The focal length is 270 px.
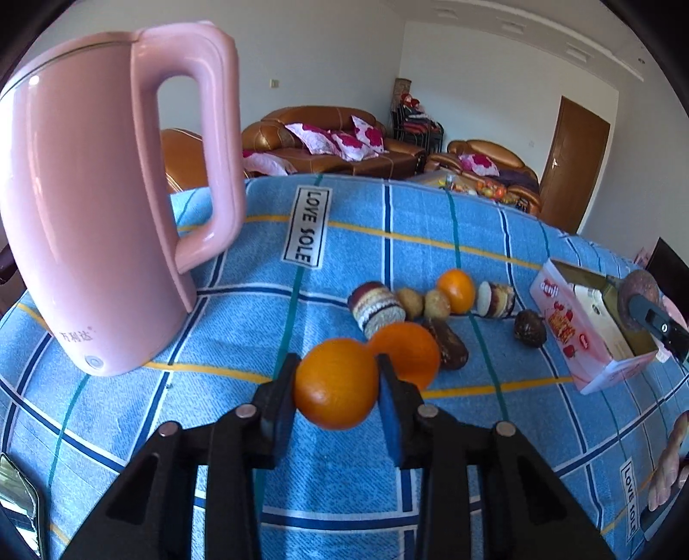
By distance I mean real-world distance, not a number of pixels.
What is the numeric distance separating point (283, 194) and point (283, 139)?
204.1 cm

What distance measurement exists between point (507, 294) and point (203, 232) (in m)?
0.261

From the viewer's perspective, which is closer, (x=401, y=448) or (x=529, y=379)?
(x=401, y=448)

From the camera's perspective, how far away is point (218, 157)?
13.7cm

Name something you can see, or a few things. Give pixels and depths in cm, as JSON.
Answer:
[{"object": "blue checked tablecloth", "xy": [241, 318], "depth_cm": 19.1}, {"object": "dark oblong fruit", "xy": [448, 345], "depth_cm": 16.7}, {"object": "dark round fruit", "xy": [531, 328], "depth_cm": 19.4}]

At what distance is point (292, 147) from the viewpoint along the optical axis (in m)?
1.919

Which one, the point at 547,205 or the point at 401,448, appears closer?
the point at 401,448

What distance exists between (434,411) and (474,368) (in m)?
0.129

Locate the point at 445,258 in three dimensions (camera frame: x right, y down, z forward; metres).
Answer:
(0.116, -0.039, 0.262)

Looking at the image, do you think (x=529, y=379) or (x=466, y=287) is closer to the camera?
(x=529, y=379)

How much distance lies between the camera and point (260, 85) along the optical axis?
176.5 cm

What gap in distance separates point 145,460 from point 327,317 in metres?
0.162

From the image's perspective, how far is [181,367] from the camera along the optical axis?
0.500ft

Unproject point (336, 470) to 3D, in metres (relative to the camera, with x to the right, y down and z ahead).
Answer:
(0.000, 0.094, 0.119)

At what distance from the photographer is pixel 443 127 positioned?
3.254m

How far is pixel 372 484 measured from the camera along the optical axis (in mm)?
113

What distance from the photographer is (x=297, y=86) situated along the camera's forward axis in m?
2.057

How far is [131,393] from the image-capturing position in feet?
0.426
